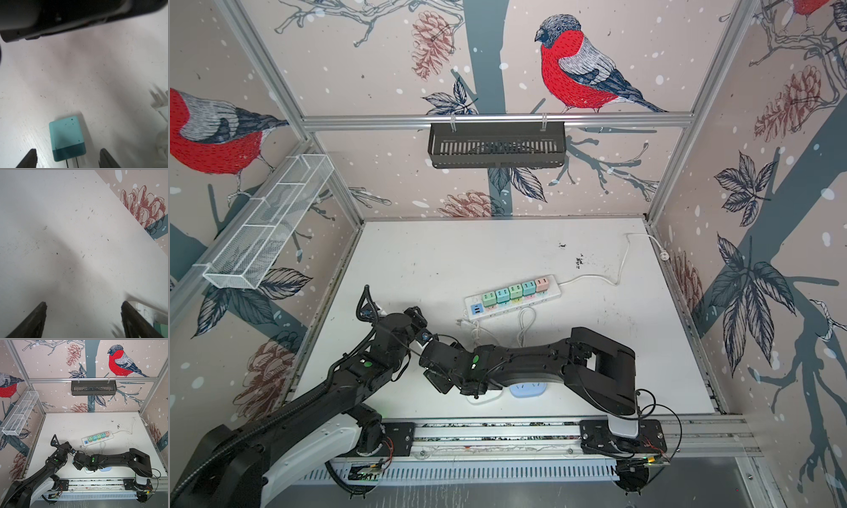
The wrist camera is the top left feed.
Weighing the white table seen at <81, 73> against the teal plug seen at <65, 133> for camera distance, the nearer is the teal plug.
